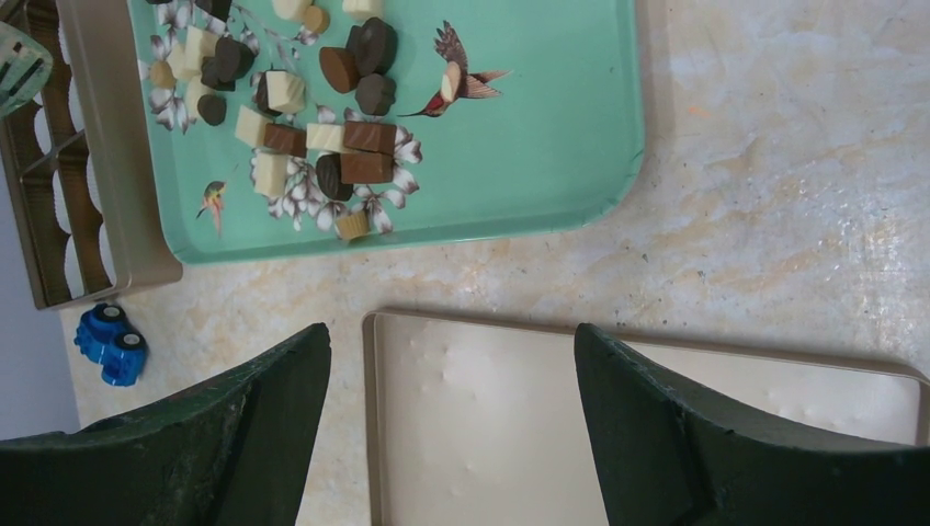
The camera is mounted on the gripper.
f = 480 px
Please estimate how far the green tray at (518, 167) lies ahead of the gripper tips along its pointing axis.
15 cm
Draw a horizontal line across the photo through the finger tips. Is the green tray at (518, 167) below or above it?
Above
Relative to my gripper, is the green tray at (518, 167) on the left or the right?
Right
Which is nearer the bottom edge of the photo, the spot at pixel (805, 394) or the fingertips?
The spot at pixel (805, 394)
